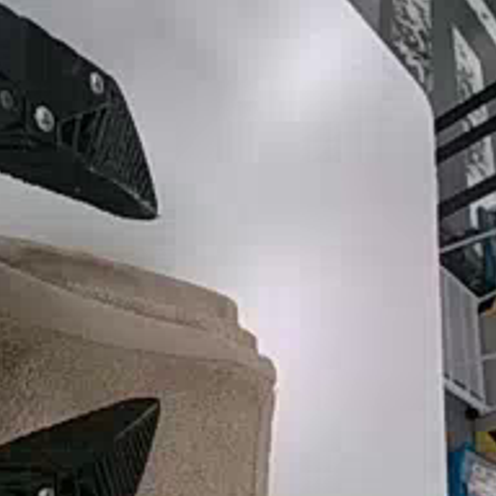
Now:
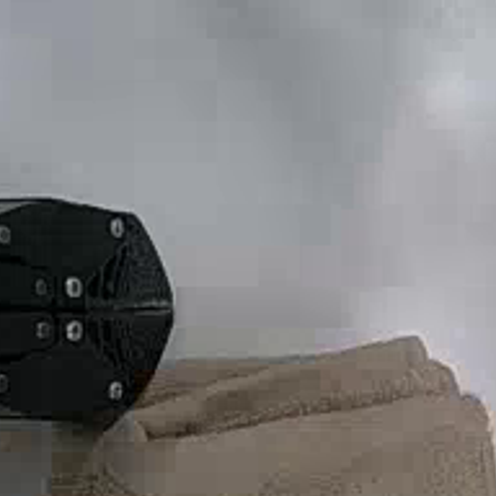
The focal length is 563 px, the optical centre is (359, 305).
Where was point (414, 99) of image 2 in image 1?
[175, 27]
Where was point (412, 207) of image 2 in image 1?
[161, 132]
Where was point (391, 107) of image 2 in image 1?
[144, 31]
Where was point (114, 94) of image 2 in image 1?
out of view
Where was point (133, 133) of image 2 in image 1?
out of view
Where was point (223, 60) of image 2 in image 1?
out of view
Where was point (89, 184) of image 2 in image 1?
out of view
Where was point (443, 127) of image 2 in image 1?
[209, 58]
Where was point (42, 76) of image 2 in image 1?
out of view
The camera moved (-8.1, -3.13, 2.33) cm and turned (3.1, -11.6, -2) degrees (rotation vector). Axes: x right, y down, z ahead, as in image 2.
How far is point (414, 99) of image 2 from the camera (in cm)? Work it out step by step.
In image 1: (175, 27)
Lens distortion: small
Corrected for the turn = (175, 27) rotated by (-3.1, 11.6, 2) degrees = (306, 71)
Disparity in x = 306 − 414 = -108 px
Pixels from centre = 306 − 359 = -53 px
Depth = (focal length × move right − pixels from centre × move ahead) / disparity = (563 × (-8.1) − (-53) × 2.33) / (-108) = (-4560.3 − (-123.49)) / (-108) = -4436.81 / (-108) = 41.1 cm
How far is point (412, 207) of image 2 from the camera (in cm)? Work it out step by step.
In image 1: (161, 132)
Lens distortion: small
Corrected for the turn = (161, 132) rotated by (-3.1, 11.6, 2) degrees = (289, 168)
Disparity in x = 289 − 412 = -123 px
Pixels from centre = 289 − 359 = -70 px
Depth = (focal length × move right − pixels from centre × move ahead) / disparity = (563 × (-8.1) − (-70) × 2.33) / (-123) = (-4560.3 − (-163.1)) / (-123) = -4397.2 / (-123) = 35.7 cm
